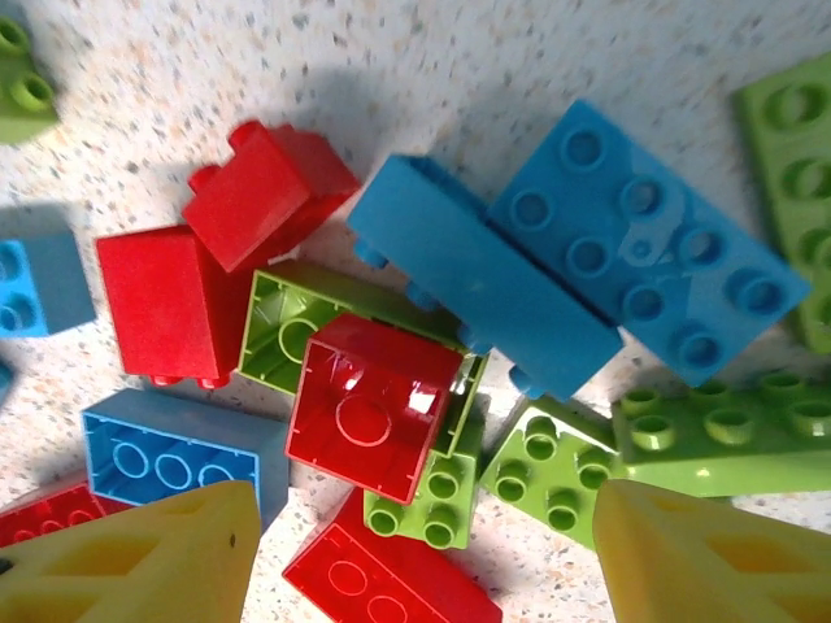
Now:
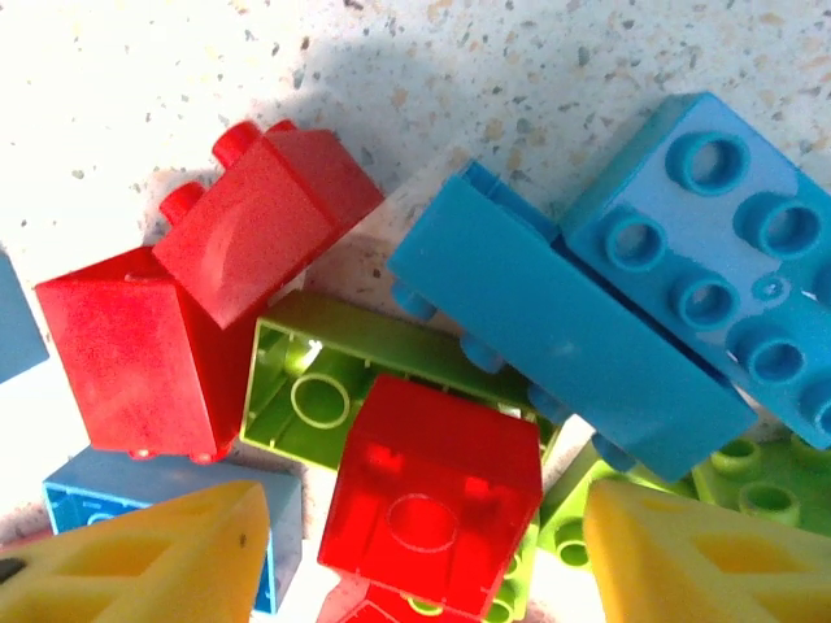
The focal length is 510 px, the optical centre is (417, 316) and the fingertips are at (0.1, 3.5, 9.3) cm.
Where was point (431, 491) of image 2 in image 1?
[372, 391]
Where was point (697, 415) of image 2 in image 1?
[578, 342]
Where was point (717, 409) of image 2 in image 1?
[591, 336]
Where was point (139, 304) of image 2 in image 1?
[168, 254]
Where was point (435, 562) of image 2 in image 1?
[374, 456]
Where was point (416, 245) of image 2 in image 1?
[366, 207]
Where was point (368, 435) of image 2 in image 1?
[325, 343]
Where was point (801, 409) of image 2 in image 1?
[669, 346]
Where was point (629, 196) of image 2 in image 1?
[526, 174]
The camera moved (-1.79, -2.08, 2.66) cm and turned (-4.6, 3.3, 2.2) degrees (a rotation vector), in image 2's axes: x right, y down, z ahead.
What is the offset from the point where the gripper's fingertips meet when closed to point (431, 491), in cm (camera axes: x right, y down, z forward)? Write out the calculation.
Same point in image 1: (372, 391)
Lens distortion: small
Corrected for the turn = (372, 391) rotated by (4.6, -3.3, -2.2) degrees = (345, 352)
Parallax in y = 352 - 491 = -139 px
Pixels from centre = 352 - 316 = 36 px
Depth = (focal length * move down - pixels from centre * move ahead) / parallax = (510 * (-2.08) - 36 * 2.66) / (-139) = (-1060.8 - 95.76) / (-139) = -1156.56 / (-139) = 8.3 cm
Right of the camera = (x - centre x) * depth / focal length = (431 - 417) * 8.3 / 510 = 0.2 cm
Down from the camera = (y - centre y) * depth / focal length = (491 - 316) * 8.3 / 510 = 2.8 cm
Offset = (right, down, depth) - fingertips = (0.2, 2.8, 8.3) - (0.1, 3.5, 9.3) = (0.1, -0.7, -1.0) cm
Is that point where the fingertips would close? yes
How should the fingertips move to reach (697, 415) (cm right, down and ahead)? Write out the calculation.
Same point in image 1: (578, 342)
Lens distortion: small
Corrected for the turn = (578, 342) rotated by (4.6, -3.3, -2.2) degrees = (546, 295)
Parallax in x = 546 - 697 = -151 px
Pixels from centre = 546 - 417 = 129 px
Depth = (focal length * move right - pixels from centre * move ahead) / parallax = (510 * (-1.79) - 129 * 2.66) / (-151) = (-912.9 - 343.14) / (-151) = -1256.04 / (-151) = 8.3 cm
Right of the camera = (x - centre x) * depth / focal length = (697 - 417) * 8.3 / 510 = 4.6 cm
Down from the camera = (y - centre y) * depth / focal length = (415 - 316) * 8.3 / 510 = 1.6 cm
Offset = (right, down, depth) - fingertips = (4.6, 1.6, 8.3) - (0.1, 3.5, 9.3) = (4.5, -1.9, -1.0) cm
Is that point where the fingertips would close? no
